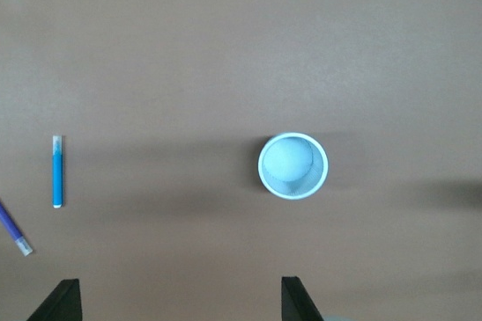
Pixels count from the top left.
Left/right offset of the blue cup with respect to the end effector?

right by 15.3 cm

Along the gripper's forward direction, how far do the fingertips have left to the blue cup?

37.0 cm

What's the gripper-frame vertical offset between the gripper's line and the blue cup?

up by 1.6 cm

